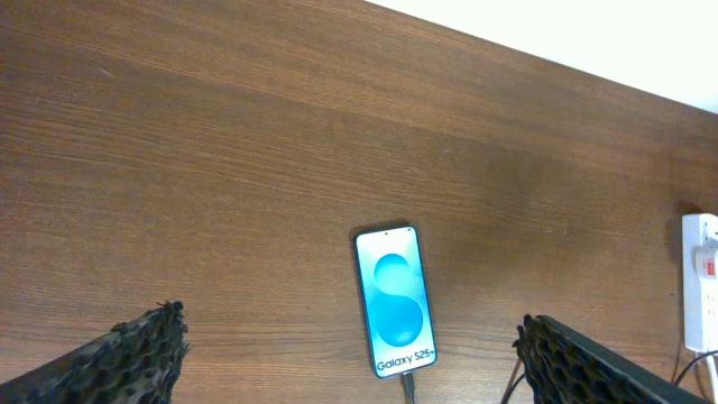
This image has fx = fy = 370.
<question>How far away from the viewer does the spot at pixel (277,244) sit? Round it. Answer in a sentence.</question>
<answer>It's about 38 cm away.</answer>
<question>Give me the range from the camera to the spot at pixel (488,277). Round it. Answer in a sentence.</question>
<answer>It's 45 cm away.</answer>
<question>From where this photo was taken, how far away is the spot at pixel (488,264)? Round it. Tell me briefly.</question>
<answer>Maybe 46 cm.</answer>
